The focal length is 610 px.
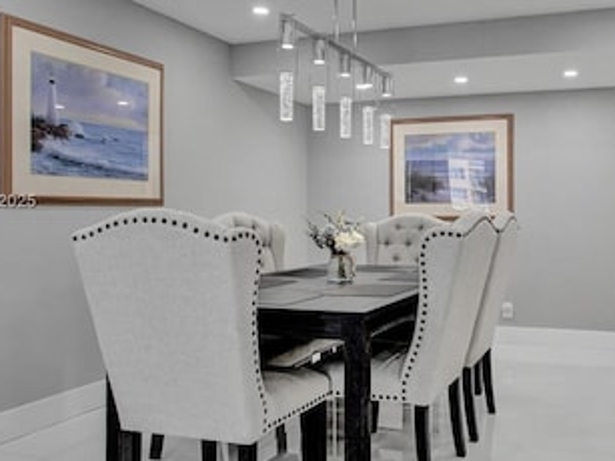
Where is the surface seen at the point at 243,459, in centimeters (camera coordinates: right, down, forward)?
(-19, 73, 209)

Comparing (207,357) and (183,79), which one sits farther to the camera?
(183,79)

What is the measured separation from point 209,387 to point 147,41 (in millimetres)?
2787

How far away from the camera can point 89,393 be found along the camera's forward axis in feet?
12.6

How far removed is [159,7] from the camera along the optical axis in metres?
4.11

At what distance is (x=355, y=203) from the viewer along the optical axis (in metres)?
5.80

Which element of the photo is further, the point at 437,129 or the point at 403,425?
the point at 437,129

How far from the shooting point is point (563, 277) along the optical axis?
15.9ft

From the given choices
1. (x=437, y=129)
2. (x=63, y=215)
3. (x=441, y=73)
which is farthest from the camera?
(x=437, y=129)

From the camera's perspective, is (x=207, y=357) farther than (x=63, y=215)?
No

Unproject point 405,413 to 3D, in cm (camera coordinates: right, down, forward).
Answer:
(56, 102, 342)

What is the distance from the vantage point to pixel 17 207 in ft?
11.3

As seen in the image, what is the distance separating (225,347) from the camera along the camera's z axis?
2.01 m

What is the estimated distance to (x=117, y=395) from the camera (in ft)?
7.55

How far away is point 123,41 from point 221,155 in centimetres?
114

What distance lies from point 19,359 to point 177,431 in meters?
1.62

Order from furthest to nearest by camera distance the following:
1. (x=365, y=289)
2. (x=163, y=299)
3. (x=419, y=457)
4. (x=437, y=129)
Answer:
(x=437, y=129)
(x=365, y=289)
(x=419, y=457)
(x=163, y=299)

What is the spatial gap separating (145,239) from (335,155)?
4.02m

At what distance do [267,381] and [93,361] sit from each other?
1.90 metres

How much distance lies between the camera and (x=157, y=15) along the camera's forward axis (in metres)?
4.23

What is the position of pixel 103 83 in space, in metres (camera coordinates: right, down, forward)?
(-1.15, -0.87, 3.83)

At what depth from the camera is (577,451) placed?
2.77m

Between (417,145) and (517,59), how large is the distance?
65.4 inches
